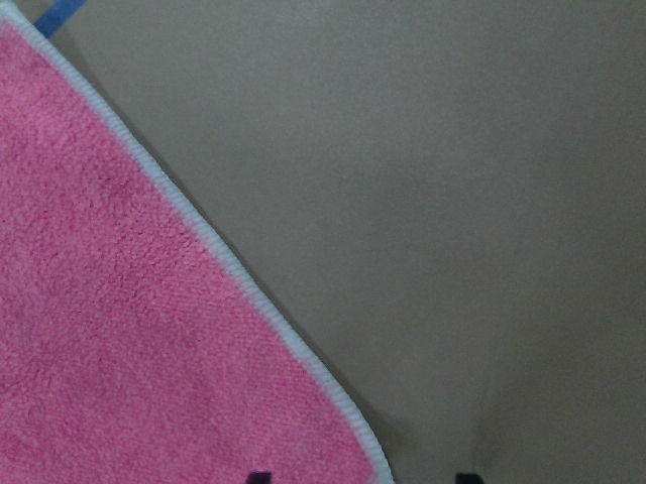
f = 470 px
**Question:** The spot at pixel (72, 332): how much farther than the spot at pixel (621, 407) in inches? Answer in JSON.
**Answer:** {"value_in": 1.6}

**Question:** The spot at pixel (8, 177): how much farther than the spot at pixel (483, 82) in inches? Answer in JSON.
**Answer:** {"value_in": 1.6}

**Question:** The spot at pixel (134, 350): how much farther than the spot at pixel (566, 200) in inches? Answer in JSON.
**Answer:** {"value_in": 1.3}

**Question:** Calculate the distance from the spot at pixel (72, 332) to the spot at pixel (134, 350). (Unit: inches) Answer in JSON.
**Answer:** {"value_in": 1.2}

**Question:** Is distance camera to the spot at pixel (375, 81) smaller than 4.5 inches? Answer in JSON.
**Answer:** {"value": false}

